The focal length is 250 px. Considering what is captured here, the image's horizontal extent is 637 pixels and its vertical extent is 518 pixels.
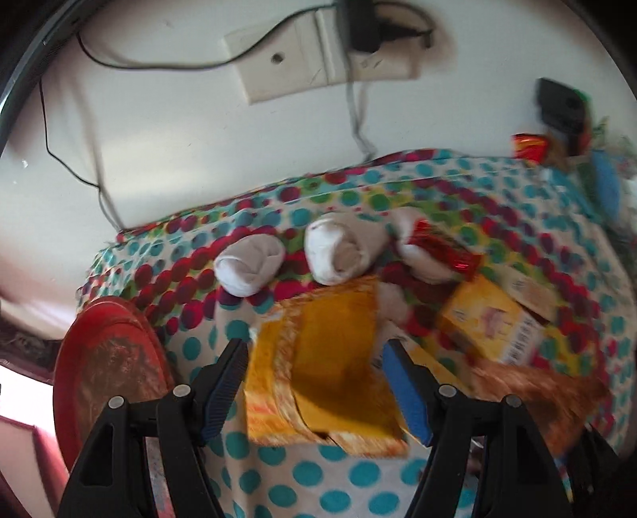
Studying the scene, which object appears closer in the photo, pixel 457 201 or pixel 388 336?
pixel 388 336

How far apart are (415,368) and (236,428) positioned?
15.2 centimetres

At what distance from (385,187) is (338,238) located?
0.453 feet

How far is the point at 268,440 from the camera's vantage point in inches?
5.36

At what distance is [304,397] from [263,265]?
12.0 centimetres

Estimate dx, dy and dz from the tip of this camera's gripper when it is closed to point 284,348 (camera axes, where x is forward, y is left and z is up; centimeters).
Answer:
(0.0, 1.6, -0.6)

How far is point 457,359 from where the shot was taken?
0.17 metres

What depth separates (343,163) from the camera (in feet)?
0.94

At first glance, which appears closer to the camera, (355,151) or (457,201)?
(457,201)

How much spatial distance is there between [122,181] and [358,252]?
328 millimetres

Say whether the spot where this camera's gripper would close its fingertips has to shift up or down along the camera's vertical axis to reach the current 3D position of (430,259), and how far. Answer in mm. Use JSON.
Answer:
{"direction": "up", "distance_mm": 47}

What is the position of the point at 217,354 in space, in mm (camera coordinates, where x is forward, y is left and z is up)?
(196, 86, -70)

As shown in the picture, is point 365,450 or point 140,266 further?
point 140,266

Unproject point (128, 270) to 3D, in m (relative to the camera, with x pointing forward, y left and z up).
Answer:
(0.289, 0.277, 0.006)

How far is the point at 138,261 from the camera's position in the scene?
29.0cm

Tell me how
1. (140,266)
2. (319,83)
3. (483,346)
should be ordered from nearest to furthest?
(483,346)
(319,83)
(140,266)

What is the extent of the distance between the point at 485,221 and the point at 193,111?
33.9cm

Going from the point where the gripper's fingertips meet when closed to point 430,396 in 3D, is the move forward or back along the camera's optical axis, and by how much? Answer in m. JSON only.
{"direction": "back", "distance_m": 0.061}

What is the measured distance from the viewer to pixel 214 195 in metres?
0.31

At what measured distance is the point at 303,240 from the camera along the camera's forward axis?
0.25m

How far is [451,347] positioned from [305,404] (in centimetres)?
13.2

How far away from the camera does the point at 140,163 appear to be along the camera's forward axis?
23.2 cm

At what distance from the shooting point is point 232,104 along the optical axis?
199 mm

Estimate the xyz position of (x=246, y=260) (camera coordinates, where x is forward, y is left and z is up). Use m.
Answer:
(0.196, 0.055, 0.012)

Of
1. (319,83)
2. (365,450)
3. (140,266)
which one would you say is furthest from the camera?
(140,266)

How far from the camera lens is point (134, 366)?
0.713 ft

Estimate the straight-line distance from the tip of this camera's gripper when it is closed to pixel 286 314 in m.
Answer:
0.03
